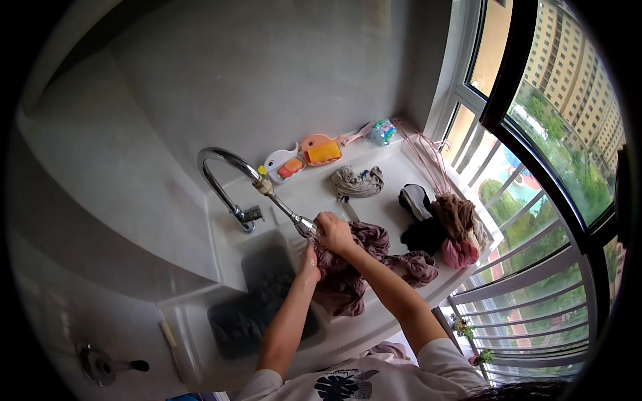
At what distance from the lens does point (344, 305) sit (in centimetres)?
49.6

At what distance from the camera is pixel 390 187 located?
27.11 inches

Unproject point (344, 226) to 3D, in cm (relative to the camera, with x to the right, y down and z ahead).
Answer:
(7.1, 7.4, 52.9)

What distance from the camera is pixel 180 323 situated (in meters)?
0.49

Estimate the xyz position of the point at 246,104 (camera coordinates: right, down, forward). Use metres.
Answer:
(-0.219, -0.290, 0.569)

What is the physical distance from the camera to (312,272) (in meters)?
0.51

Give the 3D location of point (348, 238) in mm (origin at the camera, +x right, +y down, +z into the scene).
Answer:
(80, 104, 511)

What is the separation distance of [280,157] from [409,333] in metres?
0.63

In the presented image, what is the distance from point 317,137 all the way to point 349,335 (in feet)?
2.07

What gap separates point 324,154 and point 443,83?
1.744 ft

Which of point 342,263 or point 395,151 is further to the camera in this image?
point 395,151

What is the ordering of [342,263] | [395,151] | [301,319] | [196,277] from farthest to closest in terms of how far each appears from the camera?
[395,151] → [196,277] → [342,263] → [301,319]

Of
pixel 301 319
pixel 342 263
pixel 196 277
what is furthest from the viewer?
pixel 196 277

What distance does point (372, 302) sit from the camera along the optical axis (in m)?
0.51

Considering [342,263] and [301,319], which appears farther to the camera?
[342,263]

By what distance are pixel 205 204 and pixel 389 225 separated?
0.63m

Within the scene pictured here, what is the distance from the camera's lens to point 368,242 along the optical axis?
0.61 metres

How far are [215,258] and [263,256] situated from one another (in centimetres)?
17.4

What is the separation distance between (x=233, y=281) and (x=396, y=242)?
52.9 cm

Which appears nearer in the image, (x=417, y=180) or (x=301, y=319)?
(x=301, y=319)

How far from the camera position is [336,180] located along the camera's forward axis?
68.8 cm

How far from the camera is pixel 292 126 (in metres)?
0.68

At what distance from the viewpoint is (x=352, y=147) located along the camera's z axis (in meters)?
0.74
